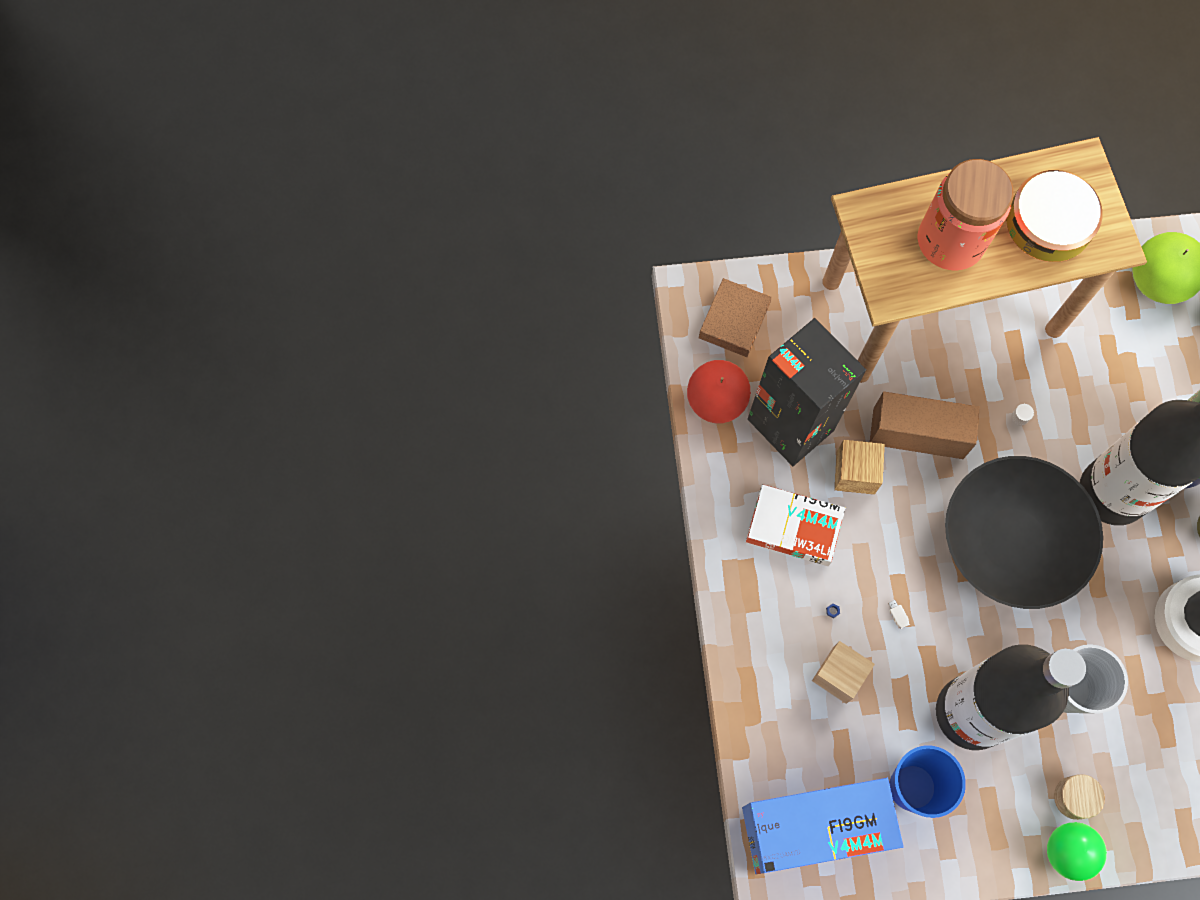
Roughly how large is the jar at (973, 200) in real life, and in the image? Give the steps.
Actual span ≈ 11.5 cm
Endpoints: (940, 267), (992, 162)
Span in pixels = √((992 - 940)² + (267 - 162)²) = 117 px
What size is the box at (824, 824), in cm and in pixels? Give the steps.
Actual span ≈ 14.1 cm
Endpoints: (748, 839), (895, 812)
Span in pixels = √((895 - 748)² + (839 - 812)²) = 149 px
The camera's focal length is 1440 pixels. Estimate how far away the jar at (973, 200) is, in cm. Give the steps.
Depth = focal length × actual span / span in pixels = 1440 × 11.5 / 117 = 141.5 cm
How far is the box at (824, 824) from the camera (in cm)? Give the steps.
Depth = focal length × actual span / span in pixels = 1440 × 14.1 / 149 = 136.3 cm
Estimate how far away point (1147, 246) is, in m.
1.561
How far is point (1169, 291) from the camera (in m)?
1.548
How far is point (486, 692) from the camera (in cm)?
209.0
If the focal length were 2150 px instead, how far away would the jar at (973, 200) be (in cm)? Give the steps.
Depth = focal length × actual span / span in pixels = 2150 × 11.5 / 117 = 211.3 cm
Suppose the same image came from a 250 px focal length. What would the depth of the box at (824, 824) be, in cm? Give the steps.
Depth = focal length × actual span / span in pixels = 250 × 14.1 / 149 = 23.7 cm
